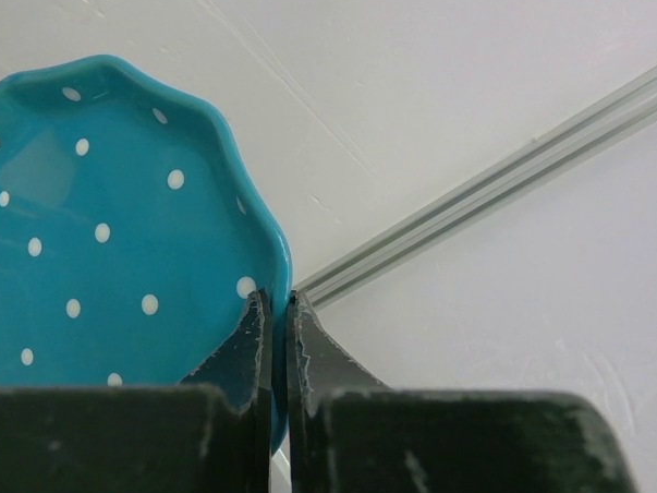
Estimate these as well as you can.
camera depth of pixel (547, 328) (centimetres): 39.1
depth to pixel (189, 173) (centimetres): 16.2
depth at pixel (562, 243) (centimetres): 41.9
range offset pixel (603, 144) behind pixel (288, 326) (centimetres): 33.8
